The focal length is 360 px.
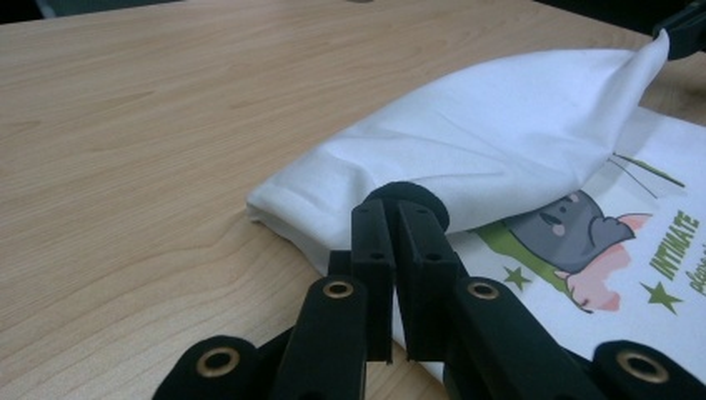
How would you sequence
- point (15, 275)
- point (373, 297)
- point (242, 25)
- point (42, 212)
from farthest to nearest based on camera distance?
point (242, 25), point (42, 212), point (15, 275), point (373, 297)

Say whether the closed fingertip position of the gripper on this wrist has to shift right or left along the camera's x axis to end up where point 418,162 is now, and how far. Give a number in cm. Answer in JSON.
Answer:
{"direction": "right", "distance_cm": 2.2}

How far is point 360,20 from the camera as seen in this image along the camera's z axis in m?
0.424

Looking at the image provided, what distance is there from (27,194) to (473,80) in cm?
26.5

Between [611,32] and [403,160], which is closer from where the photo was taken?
[403,160]

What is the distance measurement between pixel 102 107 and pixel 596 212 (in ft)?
1.076

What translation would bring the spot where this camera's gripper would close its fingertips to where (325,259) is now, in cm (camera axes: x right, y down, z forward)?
(-2.2, 1.8, 4.4)

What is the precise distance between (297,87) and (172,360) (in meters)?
0.221

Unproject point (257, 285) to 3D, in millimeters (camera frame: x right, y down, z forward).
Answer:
(-42, 37, 159)

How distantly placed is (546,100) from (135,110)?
28.2 centimetres

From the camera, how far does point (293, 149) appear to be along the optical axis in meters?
0.233

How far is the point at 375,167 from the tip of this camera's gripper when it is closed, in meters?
0.058

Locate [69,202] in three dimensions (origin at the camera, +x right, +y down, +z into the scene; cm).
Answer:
(-14.7, 0.1, 18.5)

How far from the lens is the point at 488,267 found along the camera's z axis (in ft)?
0.568

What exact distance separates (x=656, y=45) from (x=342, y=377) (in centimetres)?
32.2

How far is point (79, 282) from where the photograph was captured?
0.502 feet

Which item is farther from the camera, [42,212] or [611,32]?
[611,32]

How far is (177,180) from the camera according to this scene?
20.3cm

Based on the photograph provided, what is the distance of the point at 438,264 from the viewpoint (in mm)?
71

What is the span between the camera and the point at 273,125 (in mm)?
251

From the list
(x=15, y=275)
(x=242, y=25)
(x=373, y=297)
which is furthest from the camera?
(x=242, y=25)

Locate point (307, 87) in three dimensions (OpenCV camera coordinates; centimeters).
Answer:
(-3.8, -9.2, 29.4)

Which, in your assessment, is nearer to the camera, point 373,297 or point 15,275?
point 373,297

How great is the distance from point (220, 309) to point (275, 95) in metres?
0.181

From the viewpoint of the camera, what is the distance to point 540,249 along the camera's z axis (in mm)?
185

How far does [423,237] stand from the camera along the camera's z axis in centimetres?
8.2

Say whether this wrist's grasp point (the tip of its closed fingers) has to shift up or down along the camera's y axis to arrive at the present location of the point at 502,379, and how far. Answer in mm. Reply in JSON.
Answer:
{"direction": "down", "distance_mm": 17}
